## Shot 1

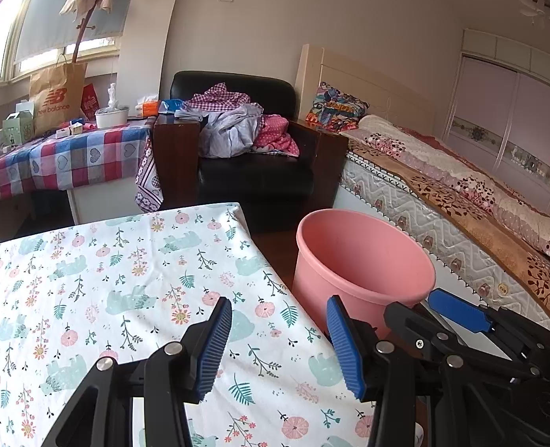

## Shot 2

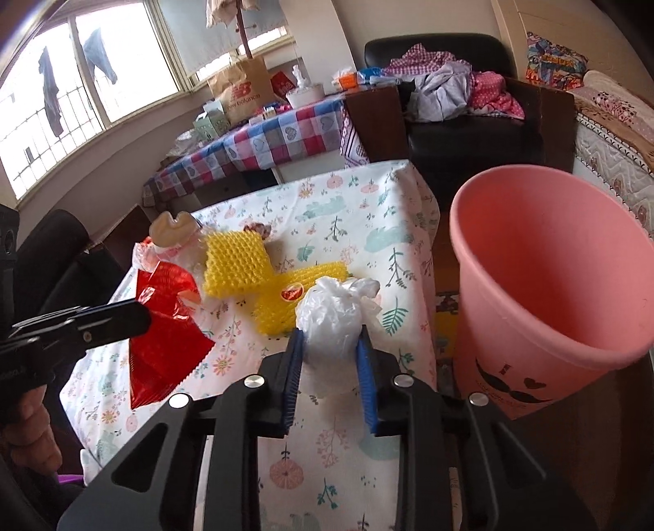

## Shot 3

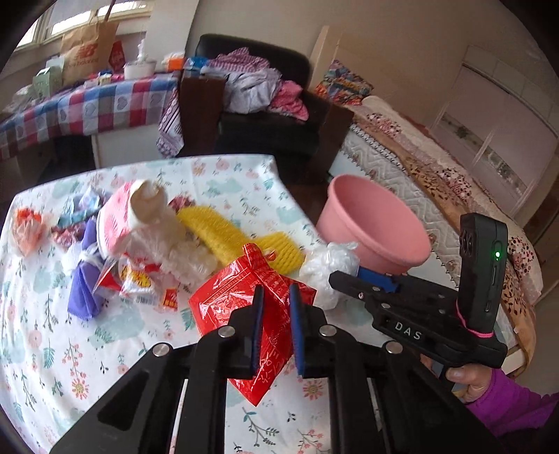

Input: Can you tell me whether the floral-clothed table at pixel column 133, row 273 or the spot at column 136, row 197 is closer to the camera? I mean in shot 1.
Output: floral-clothed table at pixel column 133, row 273
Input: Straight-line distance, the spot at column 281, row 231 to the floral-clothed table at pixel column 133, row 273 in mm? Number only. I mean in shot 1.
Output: 1029
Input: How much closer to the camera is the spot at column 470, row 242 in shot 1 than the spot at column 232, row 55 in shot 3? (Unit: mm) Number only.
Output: 247
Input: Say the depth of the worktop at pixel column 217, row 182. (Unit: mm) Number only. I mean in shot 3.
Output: 324
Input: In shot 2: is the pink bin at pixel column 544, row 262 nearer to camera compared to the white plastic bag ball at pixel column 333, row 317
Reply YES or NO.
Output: NO
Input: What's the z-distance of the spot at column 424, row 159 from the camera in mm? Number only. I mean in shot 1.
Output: 1073
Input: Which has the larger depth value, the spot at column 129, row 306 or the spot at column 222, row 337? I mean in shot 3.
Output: spot at column 129, row 306
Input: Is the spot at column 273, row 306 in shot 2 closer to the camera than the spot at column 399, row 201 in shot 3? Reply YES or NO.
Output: YES
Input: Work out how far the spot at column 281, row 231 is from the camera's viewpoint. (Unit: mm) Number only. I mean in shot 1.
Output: 1273
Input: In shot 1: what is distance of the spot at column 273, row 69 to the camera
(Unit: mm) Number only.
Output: 1457
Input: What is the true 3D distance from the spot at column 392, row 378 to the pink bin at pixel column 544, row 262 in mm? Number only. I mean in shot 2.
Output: 295
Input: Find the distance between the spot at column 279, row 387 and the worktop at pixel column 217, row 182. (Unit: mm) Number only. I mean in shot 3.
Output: 294
